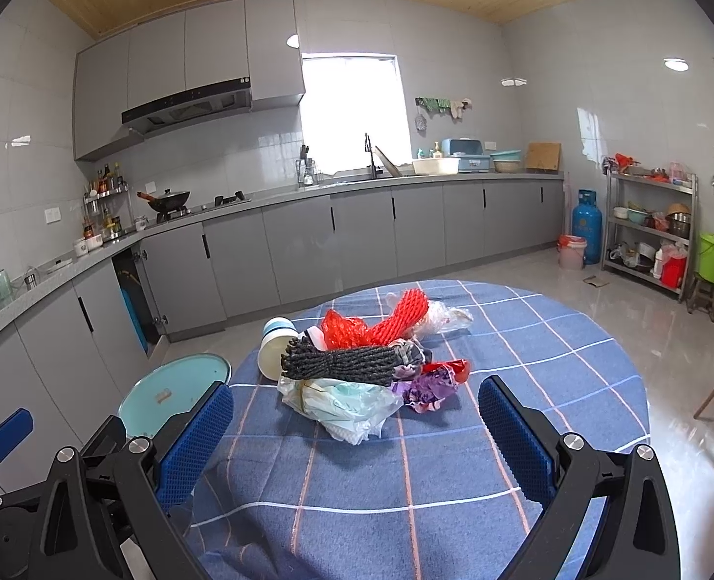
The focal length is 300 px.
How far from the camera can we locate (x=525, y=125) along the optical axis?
269.0 centimetres

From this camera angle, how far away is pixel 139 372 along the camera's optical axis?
3.897 ft

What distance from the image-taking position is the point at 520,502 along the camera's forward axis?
175 mm

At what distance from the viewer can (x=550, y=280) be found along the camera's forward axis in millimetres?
1972

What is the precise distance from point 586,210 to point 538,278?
0.89 m

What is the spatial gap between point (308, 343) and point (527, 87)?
146.92 inches

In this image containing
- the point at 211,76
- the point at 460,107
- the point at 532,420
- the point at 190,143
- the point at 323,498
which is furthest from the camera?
the point at 460,107

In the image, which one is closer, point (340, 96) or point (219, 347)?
point (219, 347)

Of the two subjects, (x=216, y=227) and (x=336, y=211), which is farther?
(x=336, y=211)

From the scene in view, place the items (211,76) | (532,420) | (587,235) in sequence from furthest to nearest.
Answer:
(587,235) → (211,76) → (532,420)

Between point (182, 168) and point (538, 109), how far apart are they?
352.7 centimetres

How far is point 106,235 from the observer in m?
1.62

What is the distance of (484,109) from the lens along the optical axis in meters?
2.54

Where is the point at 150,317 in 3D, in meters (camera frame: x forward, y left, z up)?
(1.654, 1.364, -0.173)

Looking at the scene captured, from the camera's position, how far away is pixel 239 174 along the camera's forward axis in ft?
6.83

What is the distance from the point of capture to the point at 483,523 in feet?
0.55

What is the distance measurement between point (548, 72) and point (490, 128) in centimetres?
103.8

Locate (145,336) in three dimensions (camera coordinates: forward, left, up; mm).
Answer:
(1676, 1446, -312)

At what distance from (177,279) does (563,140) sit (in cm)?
362.1

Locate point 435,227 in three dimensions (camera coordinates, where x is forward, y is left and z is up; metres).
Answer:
(2.153, -0.584, 0.466)

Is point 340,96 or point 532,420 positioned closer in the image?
point 532,420

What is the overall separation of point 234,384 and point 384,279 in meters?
1.83

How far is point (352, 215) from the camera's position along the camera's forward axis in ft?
6.28
